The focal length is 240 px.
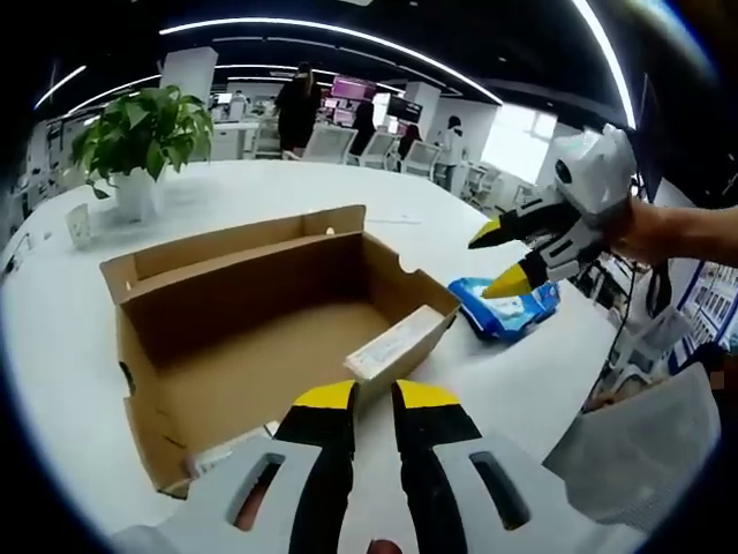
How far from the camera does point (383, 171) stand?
1.112 meters

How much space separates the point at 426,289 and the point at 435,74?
241.20 inches

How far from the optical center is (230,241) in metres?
0.319

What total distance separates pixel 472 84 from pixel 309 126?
13.254 feet

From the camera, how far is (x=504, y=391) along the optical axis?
25.1cm

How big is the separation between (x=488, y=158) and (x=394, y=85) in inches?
134.50

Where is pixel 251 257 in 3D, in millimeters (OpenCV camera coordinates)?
(-119, -16, 208)

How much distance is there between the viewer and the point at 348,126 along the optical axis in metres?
2.604

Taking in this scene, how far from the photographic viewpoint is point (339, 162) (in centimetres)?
212.7

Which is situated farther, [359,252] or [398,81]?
[398,81]

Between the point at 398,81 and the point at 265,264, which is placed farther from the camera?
the point at 398,81

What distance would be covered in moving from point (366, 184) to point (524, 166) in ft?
15.851

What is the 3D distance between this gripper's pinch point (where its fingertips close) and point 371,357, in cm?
6.3

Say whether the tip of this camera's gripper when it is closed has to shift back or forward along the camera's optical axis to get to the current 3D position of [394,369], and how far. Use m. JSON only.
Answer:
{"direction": "forward", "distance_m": 0.077}

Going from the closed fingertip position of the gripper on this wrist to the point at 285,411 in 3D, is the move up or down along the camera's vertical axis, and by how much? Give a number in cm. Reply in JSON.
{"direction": "down", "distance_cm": 7.1}

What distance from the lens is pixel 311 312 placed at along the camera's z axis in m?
0.290

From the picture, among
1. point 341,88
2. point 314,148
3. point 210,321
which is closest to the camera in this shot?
point 210,321

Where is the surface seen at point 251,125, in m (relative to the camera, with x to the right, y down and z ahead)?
(-1.570, -1.870, 2.325)

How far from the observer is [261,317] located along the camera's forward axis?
25.3 centimetres

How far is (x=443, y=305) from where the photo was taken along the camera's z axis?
0.247 meters

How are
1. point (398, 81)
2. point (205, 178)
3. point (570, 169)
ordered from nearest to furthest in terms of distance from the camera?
point (570, 169)
point (205, 178)
point (398, 81)

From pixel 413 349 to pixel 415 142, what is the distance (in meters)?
3.080

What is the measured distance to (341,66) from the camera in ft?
14.631

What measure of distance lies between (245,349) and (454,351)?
9.91 inches

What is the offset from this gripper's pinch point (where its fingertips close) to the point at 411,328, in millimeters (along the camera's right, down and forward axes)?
(34, -1, 99)

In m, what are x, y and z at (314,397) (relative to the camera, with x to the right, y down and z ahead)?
(-0.027, 0.052, 0.092)

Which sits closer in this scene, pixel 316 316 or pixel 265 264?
pixel 265 264
